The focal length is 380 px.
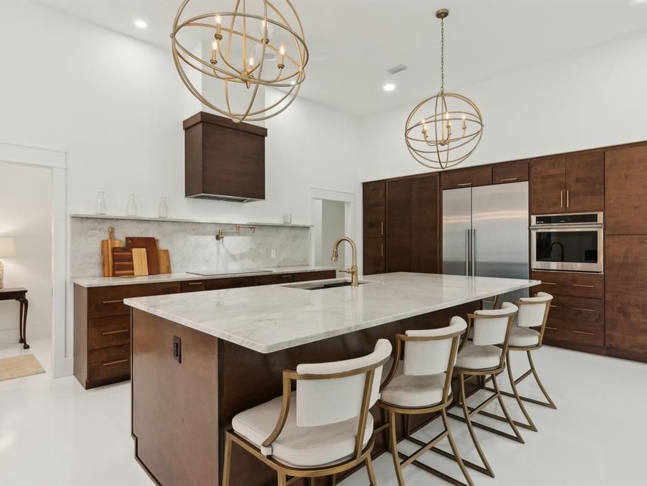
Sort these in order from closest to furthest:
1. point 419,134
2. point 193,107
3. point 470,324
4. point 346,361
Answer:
point 346,361 → point 470,324 → point 193,107 → point 419,134

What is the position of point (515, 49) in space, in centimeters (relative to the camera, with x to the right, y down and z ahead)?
(216, -217, 426)

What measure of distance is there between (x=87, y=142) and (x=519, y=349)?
13.8ft

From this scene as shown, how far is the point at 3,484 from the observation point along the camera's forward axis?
195 cm

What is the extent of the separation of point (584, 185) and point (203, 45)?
14.6ft

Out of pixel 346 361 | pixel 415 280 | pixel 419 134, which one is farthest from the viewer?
pixel 419 134

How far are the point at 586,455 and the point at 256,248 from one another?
3992 mm

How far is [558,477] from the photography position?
2009 millimetres

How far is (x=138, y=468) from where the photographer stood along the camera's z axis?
209 centimetres

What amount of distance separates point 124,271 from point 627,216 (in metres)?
5.16

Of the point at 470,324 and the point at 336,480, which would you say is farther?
the point at 470,324

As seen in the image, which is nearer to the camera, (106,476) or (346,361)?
(346,361)

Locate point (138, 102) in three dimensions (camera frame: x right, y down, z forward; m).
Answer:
(-1.97, -1.50, 4.04)

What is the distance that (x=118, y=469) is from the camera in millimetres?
2079

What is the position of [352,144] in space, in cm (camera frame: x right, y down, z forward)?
(50, -170, 655)

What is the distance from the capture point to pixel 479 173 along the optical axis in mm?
5088

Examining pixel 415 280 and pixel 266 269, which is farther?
pixel 266 269

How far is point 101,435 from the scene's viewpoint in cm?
245

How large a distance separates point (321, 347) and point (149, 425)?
103cm

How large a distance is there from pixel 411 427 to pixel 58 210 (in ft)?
11.6

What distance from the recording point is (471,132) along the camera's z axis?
205 inches

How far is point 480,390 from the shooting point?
314 cm

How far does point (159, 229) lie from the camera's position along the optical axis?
4197mm
